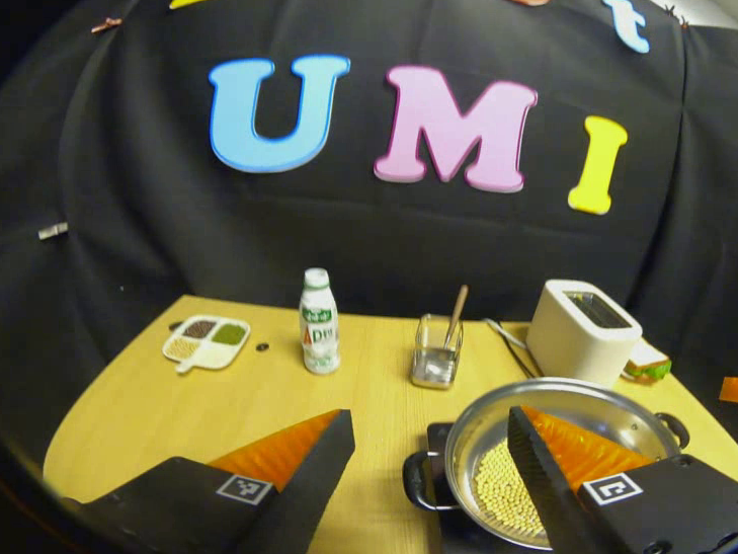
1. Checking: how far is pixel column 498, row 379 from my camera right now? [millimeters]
530
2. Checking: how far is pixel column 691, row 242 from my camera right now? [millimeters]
566
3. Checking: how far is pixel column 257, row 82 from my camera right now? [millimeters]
583
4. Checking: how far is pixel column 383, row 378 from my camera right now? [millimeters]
550
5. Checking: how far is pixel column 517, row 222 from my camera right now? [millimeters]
728
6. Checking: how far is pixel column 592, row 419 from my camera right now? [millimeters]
304
